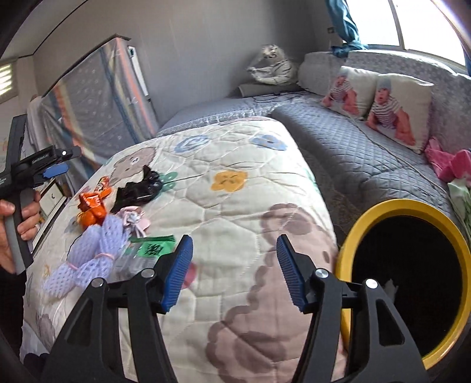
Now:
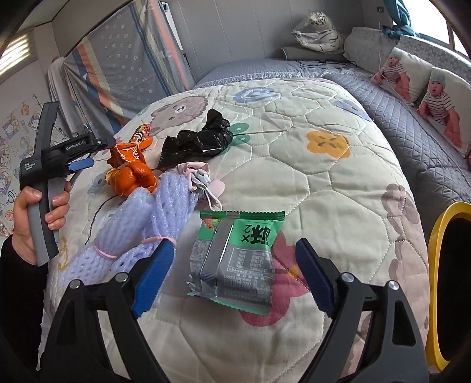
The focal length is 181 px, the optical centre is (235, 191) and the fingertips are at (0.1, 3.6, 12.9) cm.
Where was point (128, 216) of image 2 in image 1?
[86, 241]
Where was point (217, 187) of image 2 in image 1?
[144, 223]
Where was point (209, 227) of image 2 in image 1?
[131, 247]
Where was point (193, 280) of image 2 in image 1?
[117, 277]
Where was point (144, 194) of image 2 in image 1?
[95, 227]
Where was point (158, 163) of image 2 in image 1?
[112, 208]
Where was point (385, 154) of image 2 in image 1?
[284, 179]
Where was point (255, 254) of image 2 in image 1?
[149, 261]
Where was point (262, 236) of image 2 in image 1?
[155, 250]
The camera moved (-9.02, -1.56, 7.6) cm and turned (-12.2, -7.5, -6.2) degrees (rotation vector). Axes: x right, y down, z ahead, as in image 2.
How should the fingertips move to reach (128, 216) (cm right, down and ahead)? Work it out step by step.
Same point in image 1: (86, 241)
Lens distortion: too large to triangulate
Depth ≈ 13.3 cm
Right of the camera ≈ -9.0 cm
Down from the camera ≈ 2.2 cm
From the fingertips = (right, down, depth) - fingertips = (-9.0, 2.2, 13.3) - (0.1, 3.6, 12.9) = (-9.1, -1.4, 0.4) cm
Between the fingers? no
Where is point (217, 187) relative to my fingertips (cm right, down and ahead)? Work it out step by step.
Same point in image 1: (144, 223)
Lens distortion: too large to triangulate
Depth ≈ 20.1 cm
Right of the camera = (x - centre x) * depth / focal length = (217 - 235) * 20.1 / 181 = -2.0 cm
Down from the camera = (y - centre y) * depth / focal length = (187 - 191) * 20.1 / 181 = -0.4 cm
From the fingertips = (right, down, depth) - fingertips = (-2.0, -0.4, 20.1) - (0.1, 3.6, 12.9) = (-2.1, -4.0, 7.2) cm
Between the fingers? no
